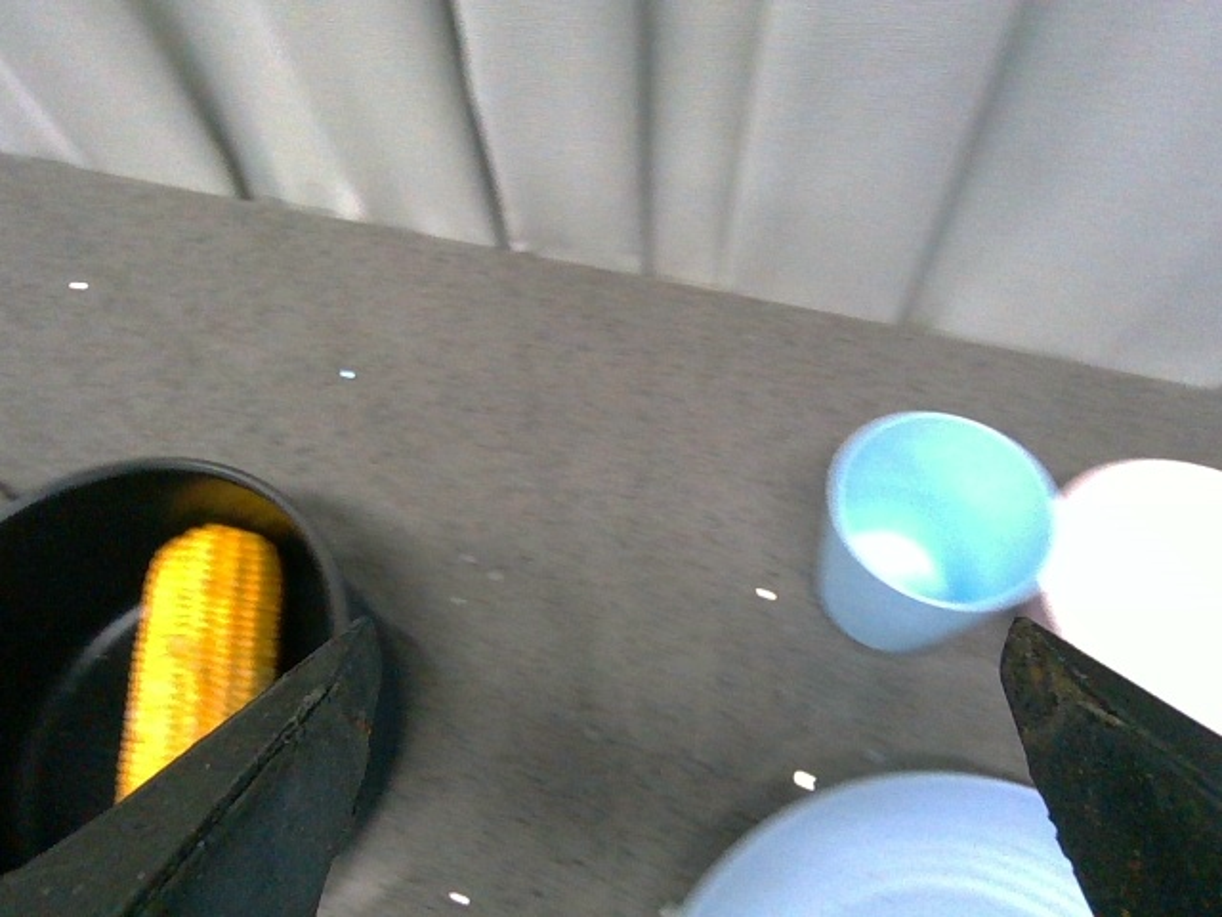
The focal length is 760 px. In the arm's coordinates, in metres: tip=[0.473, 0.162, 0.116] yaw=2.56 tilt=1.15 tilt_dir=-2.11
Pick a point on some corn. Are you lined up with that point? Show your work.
Corn: pixel (210, 619)
Going straight down, the gripper lands at: (674, 877)
Offset right in the image ~ -0.175 m
Offset up in the image ~ 0.080 m
Image right, in the arm's axes = (cos(yaw), sin(yaw)) = (cos(2.56), sin(2.56)) = (-0.836, 0.549)
Image up, in the arm's axes = (-sin(yaw), cos(yaw)) = (-0.549, -0.836)
Move = offset right * image right + offset up * image up = -0.175 * (-0.836, 0.549) + 0.080 * (-0.549, -0.836) = (0.102, -0.163) m
Target = tip + move = (0.473, 0.162) + (0.102, -0.163) = (0.575, -0.001) m
Length of the move = sqrt(0.102**2 + (-0.163)**2) = 0.192 m
Lined up (within 0.02 m)? 0.192 >= 0.02, so no
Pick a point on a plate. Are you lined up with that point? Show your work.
Plate: pixel (898, 845)
Going straight down, the gripper lands at: (674, 877)
Offset right in the image ~ 0.077 m
Offset up in the image ~ 0.008 m
Image right, in the arm's axes = (cos(yaw), sin(yaw)) = (cos(2.56), sin(2.56)) = (-0.836, 0.549)
Image up, in the arm's axes = (-sin(yaw), cos(yaw)) = (-0.549, -0.836)
Move = offset right * image right + offset up * image up = 0.077 * (-0.836, 0.549) + 0.008 * (-0.549, -0.836) = (-0.069, 0.036) m
Target = tip + move = (0.473, 0.162) + (-0.069, 0.036) = (0.404, 0.198) m
Length of the move = sqrt((-0.069)**2 + 0.036**2) = 0.078 m
Lined up (within 0.02 m)? 0.078 >= 0.02, so no
